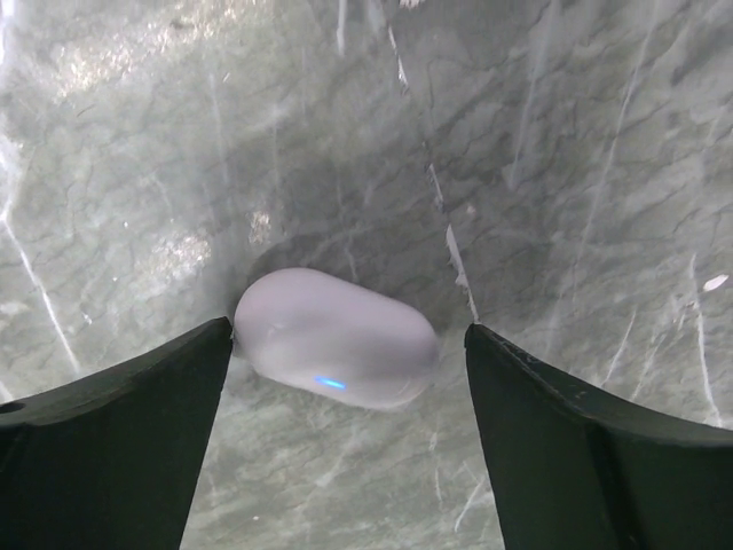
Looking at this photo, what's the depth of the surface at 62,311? 15.0 cm
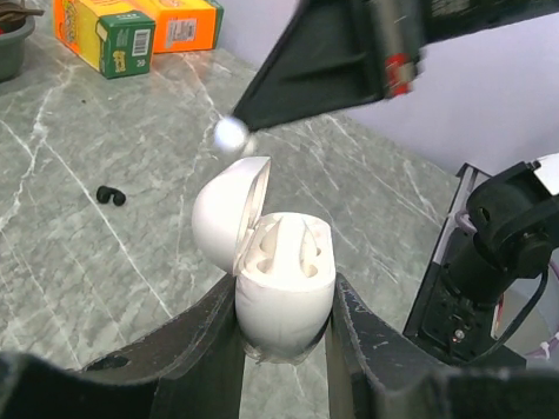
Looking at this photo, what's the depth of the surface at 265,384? 35.9 cm
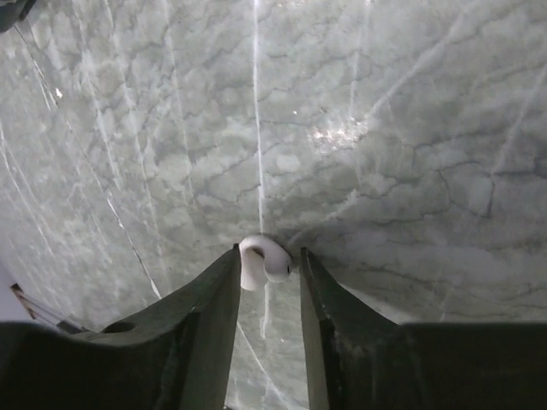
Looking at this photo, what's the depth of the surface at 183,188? 18.0 cm
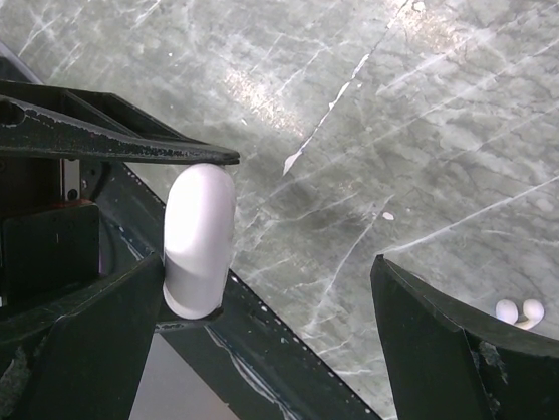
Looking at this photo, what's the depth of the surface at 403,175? 28.2 cm
